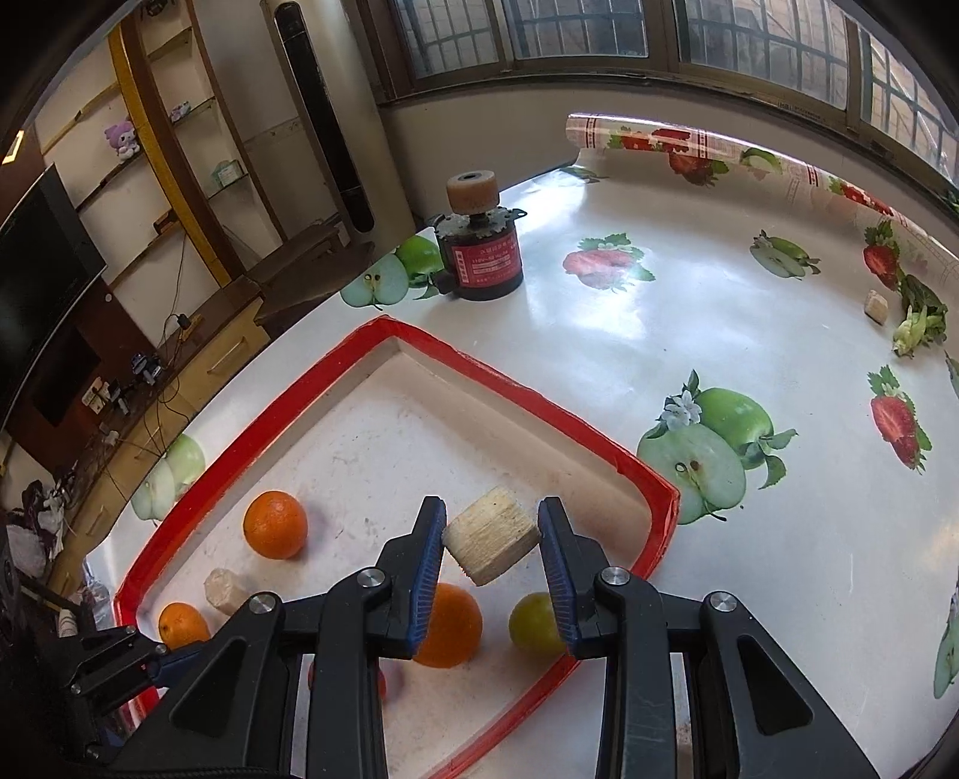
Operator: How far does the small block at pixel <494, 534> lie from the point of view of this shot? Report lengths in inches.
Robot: 4.2 inches.
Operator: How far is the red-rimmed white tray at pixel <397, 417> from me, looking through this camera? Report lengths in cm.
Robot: 20.8 centimeters.
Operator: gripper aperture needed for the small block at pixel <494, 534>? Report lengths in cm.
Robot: 2.6 centimeters.
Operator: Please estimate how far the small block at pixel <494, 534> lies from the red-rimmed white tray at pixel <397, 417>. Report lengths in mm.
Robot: 119 millimeters.
